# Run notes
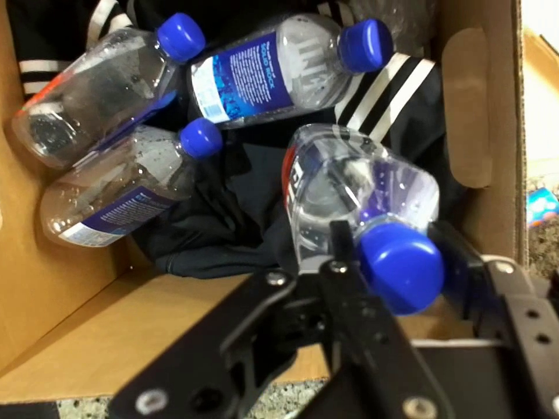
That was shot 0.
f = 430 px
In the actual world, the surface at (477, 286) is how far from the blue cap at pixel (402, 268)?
Around 28 millimetres
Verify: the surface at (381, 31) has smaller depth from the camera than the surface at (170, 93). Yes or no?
Yes
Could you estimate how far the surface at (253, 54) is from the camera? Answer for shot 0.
Around 302 millimetres
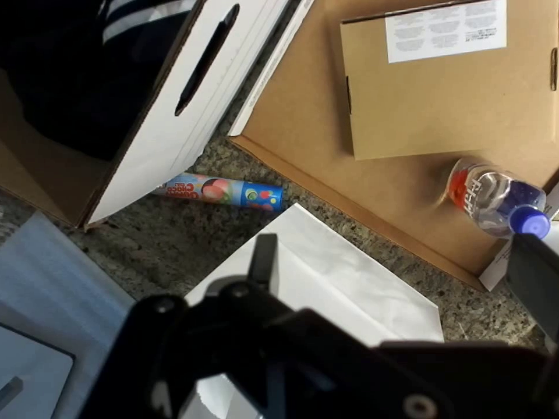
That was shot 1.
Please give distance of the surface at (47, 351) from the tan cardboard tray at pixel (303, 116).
Around 424 millimetres
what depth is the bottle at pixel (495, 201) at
Around 421 millimetres
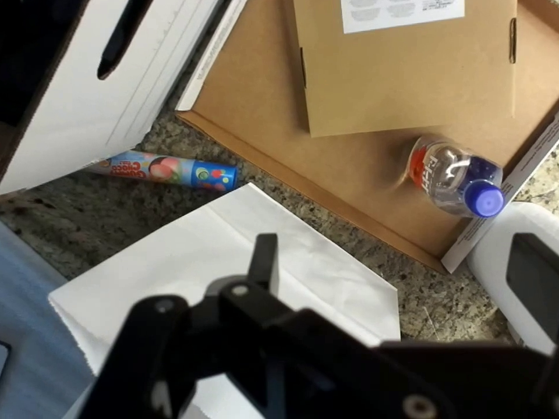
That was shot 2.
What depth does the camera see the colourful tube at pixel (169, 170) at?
Around 534 millimetres
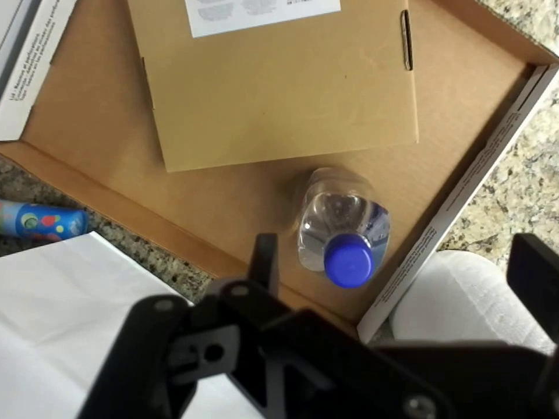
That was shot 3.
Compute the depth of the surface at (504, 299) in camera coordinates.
Around 318 millimetres
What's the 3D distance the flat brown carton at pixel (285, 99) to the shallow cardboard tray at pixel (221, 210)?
Around 136 millimetres
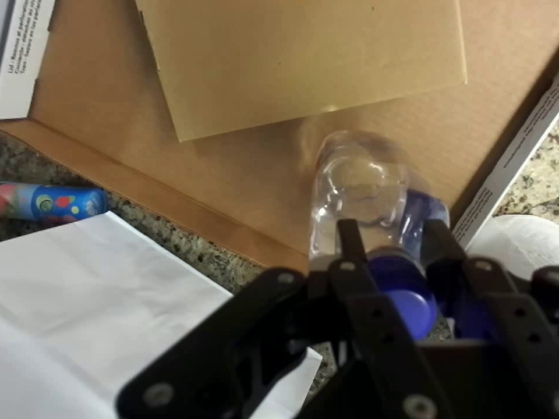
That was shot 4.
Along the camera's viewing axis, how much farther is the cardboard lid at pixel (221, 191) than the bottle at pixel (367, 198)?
Around 208 millimetres
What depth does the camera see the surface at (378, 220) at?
Around 181 millimetres
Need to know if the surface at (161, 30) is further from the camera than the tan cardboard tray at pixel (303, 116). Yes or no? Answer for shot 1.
No
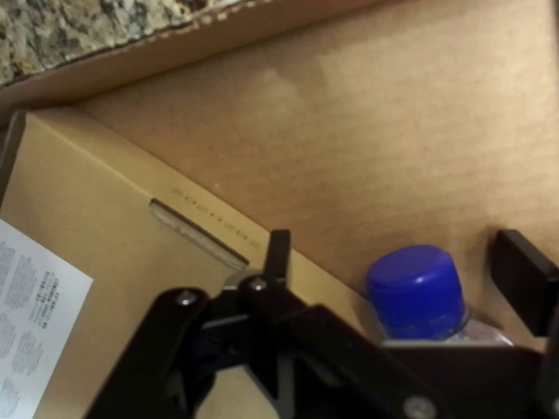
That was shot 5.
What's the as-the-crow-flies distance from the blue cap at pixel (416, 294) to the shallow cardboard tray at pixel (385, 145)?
Around 57 millimetres
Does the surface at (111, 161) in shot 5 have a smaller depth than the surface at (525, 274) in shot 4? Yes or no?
Yes
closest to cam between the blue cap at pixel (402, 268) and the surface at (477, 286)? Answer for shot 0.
The surface at (477, 286)
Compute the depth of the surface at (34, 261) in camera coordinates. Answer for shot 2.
Around 480 millimetres
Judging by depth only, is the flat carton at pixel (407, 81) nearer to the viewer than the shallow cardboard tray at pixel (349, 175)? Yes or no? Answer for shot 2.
Yes
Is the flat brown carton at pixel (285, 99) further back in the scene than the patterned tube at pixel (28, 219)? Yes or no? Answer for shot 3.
No
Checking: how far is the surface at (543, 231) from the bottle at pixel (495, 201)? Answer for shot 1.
Around 58 millimetres
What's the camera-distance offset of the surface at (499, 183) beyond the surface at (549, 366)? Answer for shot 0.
Around 170 millimetres
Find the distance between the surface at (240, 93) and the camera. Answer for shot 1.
Around 552 millimetres
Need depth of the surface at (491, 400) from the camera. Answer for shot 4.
Around 78 millimetres
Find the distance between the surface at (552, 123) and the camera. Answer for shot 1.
Around 454 millimetres
